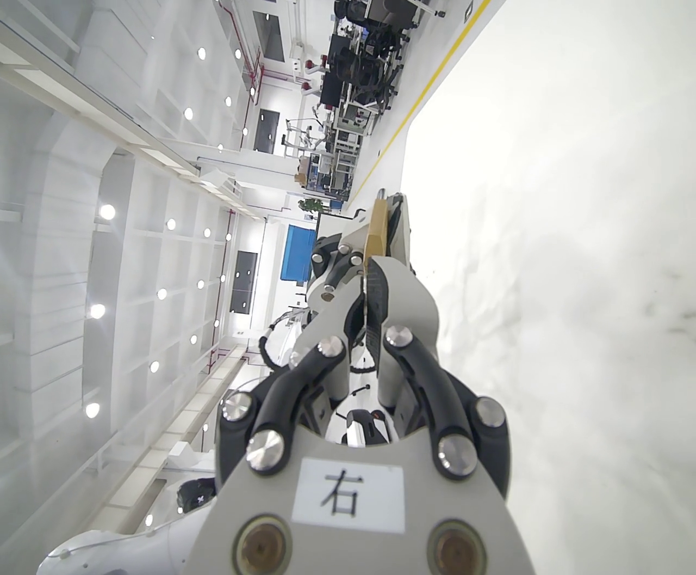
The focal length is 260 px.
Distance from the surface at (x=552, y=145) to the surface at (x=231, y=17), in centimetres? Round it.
691 cm

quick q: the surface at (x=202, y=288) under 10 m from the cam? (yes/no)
yes

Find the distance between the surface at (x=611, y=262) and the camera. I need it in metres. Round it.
0.16 m

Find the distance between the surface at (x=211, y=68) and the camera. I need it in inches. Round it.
178 in

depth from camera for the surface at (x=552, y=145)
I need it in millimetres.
212 mm

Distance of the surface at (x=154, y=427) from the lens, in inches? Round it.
164 in

